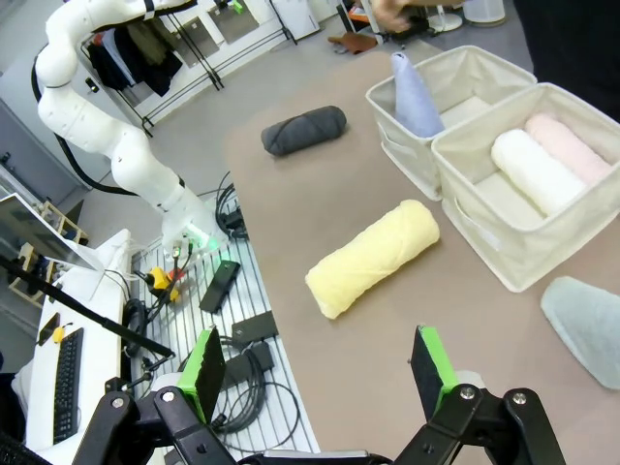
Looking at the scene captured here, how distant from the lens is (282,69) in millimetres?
3393

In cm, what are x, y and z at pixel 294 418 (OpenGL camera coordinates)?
(-3.1, -34.8, -63.2)

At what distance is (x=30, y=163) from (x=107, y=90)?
1577 millimetres

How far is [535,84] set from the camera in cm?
47.4

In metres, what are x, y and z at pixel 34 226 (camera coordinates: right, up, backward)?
(-0.797, 0.043, -0.791)

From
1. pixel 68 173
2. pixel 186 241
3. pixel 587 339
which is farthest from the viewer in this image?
pixel 68 173

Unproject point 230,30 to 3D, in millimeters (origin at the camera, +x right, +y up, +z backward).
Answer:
(-952, 2487, -3565)

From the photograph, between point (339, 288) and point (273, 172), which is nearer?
point (339, 288)

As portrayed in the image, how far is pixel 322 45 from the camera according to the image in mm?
3391

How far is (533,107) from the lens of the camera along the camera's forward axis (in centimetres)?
50.1

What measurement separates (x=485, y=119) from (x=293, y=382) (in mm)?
604

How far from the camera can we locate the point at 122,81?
3.444m

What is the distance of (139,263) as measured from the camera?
1.119 m

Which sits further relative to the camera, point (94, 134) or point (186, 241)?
point (186, 241)

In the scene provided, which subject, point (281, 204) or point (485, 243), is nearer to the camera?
point (485, 243)

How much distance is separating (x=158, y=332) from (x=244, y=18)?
3.881m

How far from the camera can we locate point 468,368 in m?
0.426

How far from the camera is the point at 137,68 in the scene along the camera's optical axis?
3.373 m

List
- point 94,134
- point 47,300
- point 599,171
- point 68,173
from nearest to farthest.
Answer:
point 599,171
point 94,134
point 47,300
point 68,173

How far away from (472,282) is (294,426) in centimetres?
42.6

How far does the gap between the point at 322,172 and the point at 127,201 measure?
10.177ft

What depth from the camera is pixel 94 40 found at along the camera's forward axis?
9.628ft

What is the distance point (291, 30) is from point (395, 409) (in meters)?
4.111
